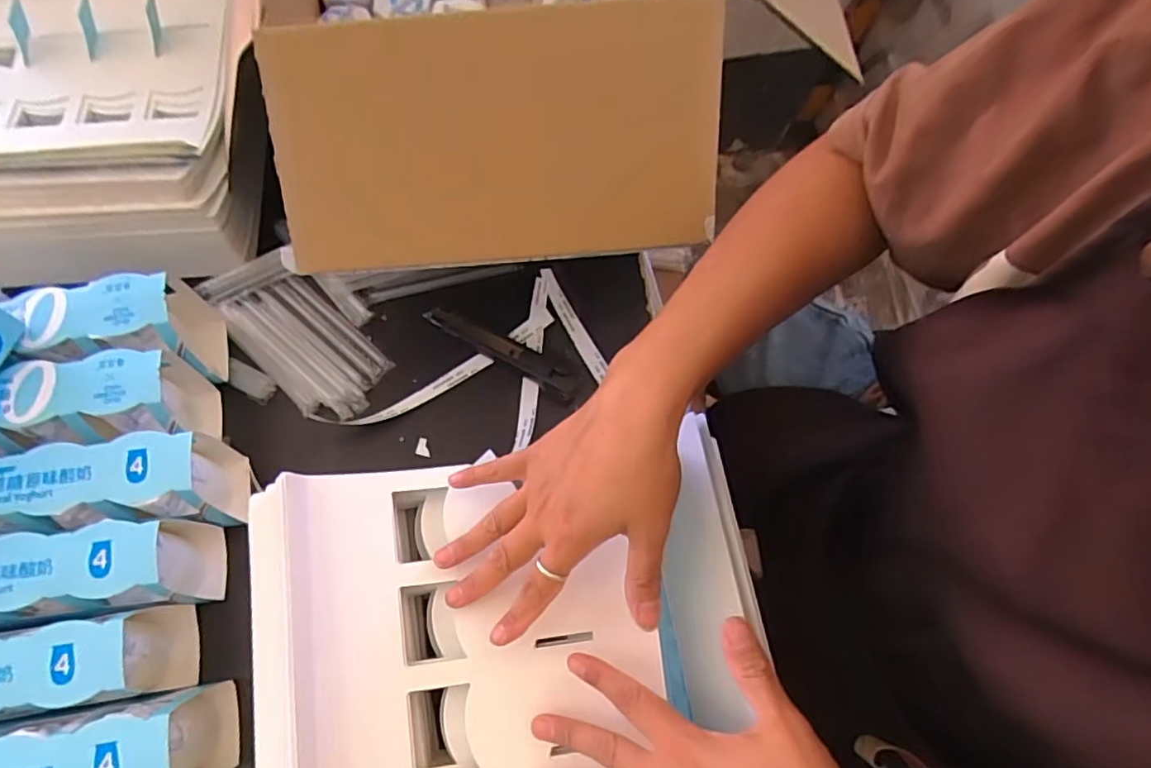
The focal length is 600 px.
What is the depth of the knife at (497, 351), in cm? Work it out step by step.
Edge pixels: (432, 309), (578, 396)
True span across the line of sight ≈ 15.9 cm
Span in the image = sqrt((578 - 432)^2 + (396 - 309)^2) = 170 px
Distance from the camera = focal length * true span / span in the image = 600 * 15.9 / 170 = 56.1 cm
